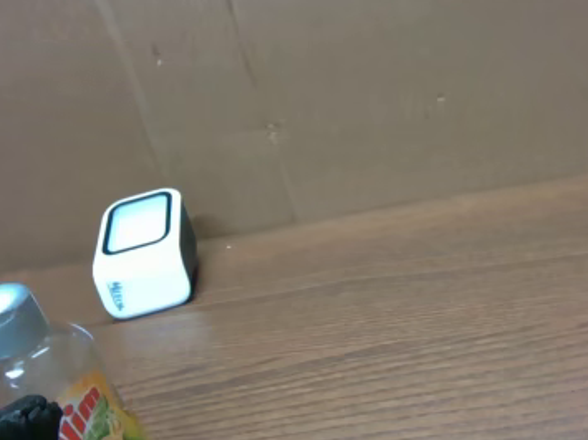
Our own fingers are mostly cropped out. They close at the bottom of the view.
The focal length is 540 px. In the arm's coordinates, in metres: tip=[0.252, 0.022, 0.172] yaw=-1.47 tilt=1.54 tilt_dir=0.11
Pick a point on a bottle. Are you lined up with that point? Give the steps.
Bottle: pixel (37, 354)
Going straight down, the gripper lands: below the picture
Offset right in the picture ≈ -0.163 m
Offset up in the picture ≈ 0.132 m
Picture right, in the arm's axes = (cos(yaw), sin(yaw)) = (cos(-1.47), sin(-1.47)) = (0.101, -0.995)
Picture up, in the arm's axes = (-sin(yaw), cos(yaw)) = (0.995, 0.101)
Move = offset right × picture right + offset up × picture up = -0.163 × (0.101, -0.995) + 0.132 × (0.995, 0.101) = (0.115, 0.176) m
Target = tip + move = (0.252, 0.022) + (0.115, 0.176) = (0.367, 0.198) m
Distance to move = √(0.115² + 0.176²) = 0.210 m
Lined up (within 0.02 m)? 0.210 ≥ 0.02, so no
